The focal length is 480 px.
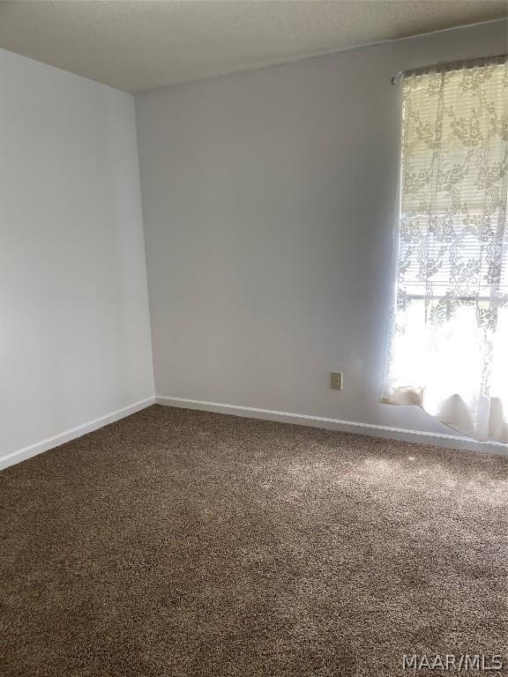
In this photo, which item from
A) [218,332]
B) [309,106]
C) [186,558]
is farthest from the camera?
[218,332]

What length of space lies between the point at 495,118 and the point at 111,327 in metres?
2.65

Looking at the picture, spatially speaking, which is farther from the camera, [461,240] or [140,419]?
[140,419]

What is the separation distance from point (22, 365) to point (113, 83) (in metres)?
1.94

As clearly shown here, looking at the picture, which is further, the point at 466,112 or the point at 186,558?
the point at 466,112

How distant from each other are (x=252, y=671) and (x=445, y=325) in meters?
1.92

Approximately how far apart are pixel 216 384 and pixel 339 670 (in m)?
2.32

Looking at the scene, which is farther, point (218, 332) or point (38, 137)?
point (218, 332)

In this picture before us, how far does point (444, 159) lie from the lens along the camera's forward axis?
2.50 meters

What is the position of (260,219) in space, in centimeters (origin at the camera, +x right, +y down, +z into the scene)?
(4, -79, 318)

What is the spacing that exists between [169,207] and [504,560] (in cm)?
291

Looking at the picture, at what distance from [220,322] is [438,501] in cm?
186

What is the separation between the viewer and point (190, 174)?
338 centimetres

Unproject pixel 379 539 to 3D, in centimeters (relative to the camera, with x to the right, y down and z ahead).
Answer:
(53, 85, 202)

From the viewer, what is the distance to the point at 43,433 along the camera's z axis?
2965 millimetres

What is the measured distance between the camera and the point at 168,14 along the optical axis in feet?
7.30

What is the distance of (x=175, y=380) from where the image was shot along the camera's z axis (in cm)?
375

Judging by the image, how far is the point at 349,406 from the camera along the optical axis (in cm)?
314

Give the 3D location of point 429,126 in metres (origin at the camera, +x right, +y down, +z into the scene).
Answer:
(0.92, -1.12, 2.53)

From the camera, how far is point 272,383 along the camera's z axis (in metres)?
3.37

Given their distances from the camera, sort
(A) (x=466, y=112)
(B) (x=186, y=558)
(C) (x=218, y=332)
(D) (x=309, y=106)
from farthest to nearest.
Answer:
(C) (x=218, y=332) > (D) (x=309, y=106) > (A) (x=466, y=112) > (B) (x=186, y=558)

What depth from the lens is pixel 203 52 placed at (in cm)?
270

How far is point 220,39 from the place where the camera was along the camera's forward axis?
2527mm
